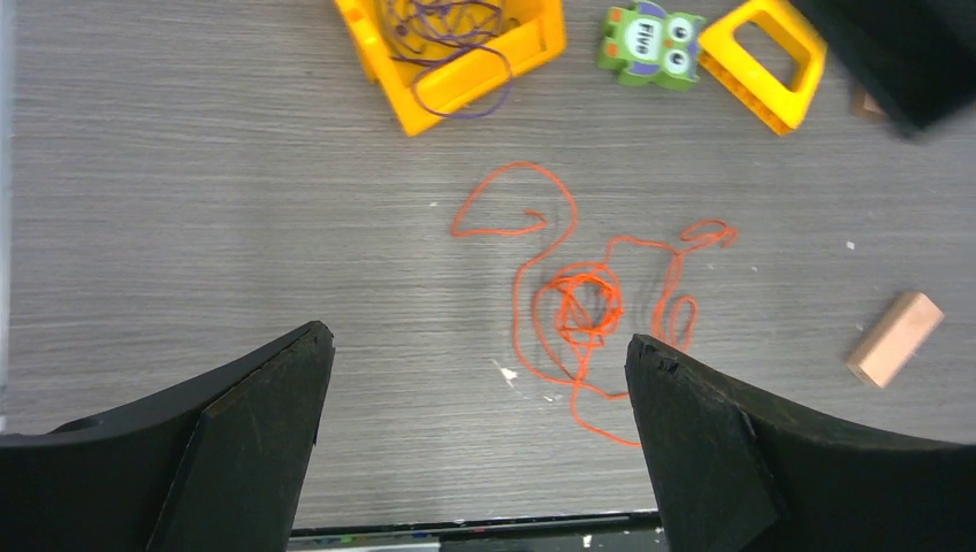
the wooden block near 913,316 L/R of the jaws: Right.
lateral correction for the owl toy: Right.
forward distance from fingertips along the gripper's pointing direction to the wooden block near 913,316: 5.0 in.
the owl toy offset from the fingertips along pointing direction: 10.2 in.
